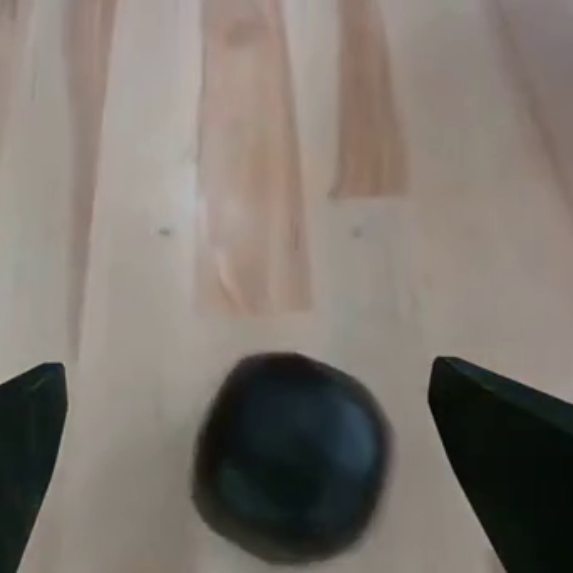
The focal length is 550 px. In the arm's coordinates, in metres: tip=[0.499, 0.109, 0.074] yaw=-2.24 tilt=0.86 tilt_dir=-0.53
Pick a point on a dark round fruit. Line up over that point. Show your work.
Dark round fruit: at (290, 451)
Where the gripper would land: (272, 435)
Error right in the picture ≈ 0.005 m
Error up in the picture ≈ -0.004 m
Picture right, in the arm's axes = (cos(yaw), sin(yaw)) = (cos(-2.24), sin(-2.24)) = (-0.620, -0.784)
Picture up, in the arm's axes = (-sin(yaw), cos(yaw)) = (0.784, -0.620)
Move = error right × picture right + error up × picture up = 0.005 × (-0.620, -0.784) + (-0.004) × (0.784, -0.620) = (-0.006, -0.001) m
Target = tip + move = (0.499, 0.109) + (-0.006, -0.001) = (0.493, 0.108) m
Distance to move = √((-0.006)² + (-0.001)²) = 0.006 m
Lined up before moving (within 0.02 m)? 0.006 < 0.02, so yes
